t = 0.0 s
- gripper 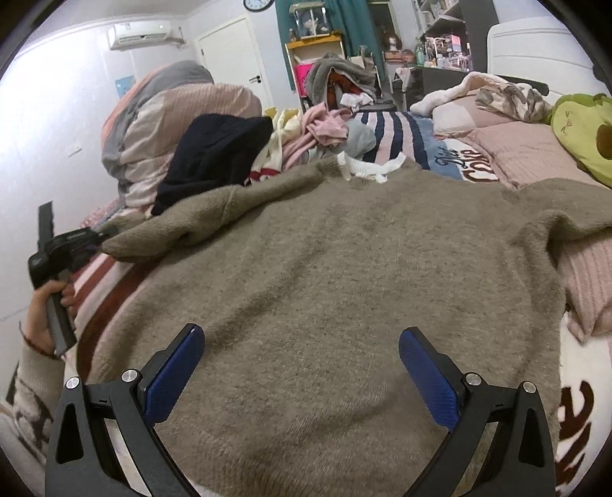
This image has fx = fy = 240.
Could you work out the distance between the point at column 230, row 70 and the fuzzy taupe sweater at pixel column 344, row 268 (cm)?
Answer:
Around 354.7 cm
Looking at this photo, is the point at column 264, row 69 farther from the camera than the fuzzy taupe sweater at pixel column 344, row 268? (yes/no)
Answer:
Yes
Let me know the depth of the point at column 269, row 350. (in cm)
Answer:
Around 18.1 cm
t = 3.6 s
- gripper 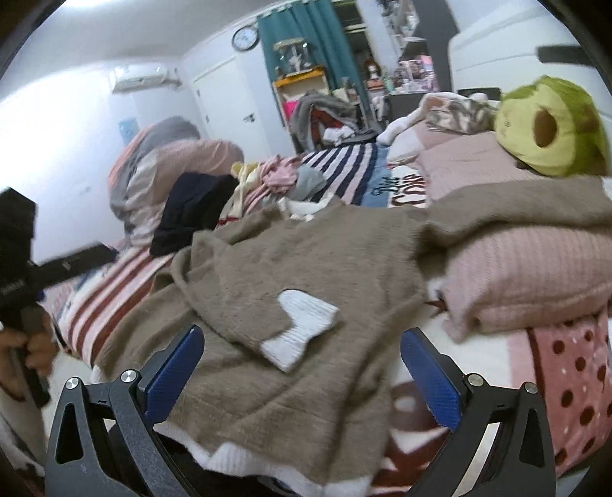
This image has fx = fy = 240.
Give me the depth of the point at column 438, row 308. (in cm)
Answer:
Around 23.8 cm
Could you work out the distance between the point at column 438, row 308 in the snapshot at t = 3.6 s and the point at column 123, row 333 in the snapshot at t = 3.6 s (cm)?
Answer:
Around 48.0 cm
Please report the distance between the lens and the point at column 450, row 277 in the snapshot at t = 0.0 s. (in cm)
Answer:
Around 19.2 cm
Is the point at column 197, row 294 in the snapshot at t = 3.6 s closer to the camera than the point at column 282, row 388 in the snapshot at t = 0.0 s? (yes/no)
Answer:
No
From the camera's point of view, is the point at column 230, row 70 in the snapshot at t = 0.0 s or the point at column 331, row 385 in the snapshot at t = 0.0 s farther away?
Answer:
The point at column 230, row 70 in the snapshot at t = 0.0 s
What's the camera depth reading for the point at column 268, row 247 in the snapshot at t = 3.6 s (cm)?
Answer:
Around 41.8 cm
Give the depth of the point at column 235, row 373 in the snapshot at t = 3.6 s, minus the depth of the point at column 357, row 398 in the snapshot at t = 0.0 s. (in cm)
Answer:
9.3 cm
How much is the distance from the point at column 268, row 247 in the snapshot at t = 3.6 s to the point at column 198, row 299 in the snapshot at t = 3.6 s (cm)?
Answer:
Around 15.6 cm
